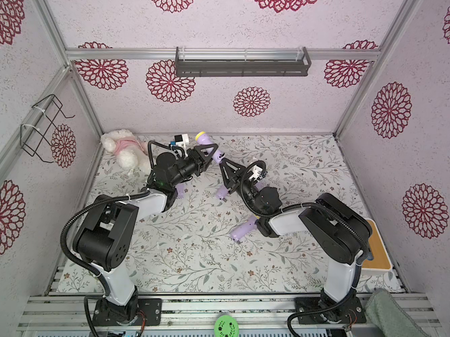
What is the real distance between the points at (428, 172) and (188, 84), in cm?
89.8
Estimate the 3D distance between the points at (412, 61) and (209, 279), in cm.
98.1
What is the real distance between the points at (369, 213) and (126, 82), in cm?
114.3
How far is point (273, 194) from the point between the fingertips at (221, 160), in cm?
20.8
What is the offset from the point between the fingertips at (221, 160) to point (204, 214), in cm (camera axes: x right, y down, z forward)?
-5.7, 20.9, 13.9
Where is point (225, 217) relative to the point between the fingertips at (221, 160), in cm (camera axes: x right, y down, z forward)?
2.2, 21.8, 13.7
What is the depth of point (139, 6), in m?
0.830
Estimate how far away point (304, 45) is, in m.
0.931
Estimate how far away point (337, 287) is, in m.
0.615
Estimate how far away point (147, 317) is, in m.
0.743
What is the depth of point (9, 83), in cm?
70.0
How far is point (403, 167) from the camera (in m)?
0.878
